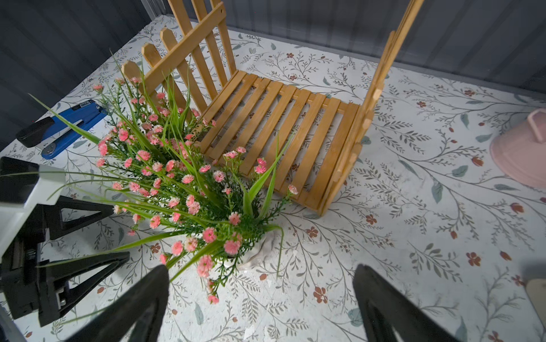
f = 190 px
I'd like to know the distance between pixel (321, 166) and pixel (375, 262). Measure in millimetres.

approximately 149 mm

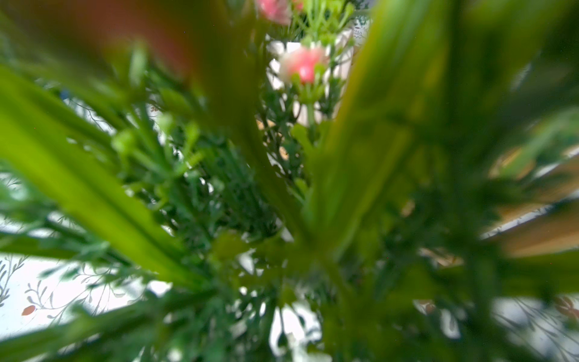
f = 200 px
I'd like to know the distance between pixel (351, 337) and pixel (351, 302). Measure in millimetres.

approximately 10 mm

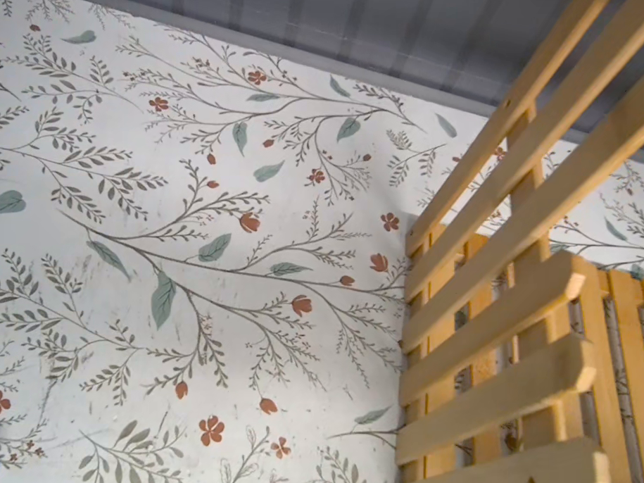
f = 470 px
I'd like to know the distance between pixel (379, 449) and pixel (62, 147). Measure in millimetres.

approximately 311 mm

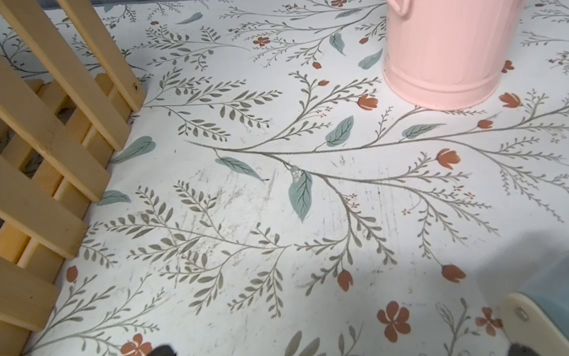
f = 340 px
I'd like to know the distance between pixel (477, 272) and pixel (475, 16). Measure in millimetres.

approximately 143 mm

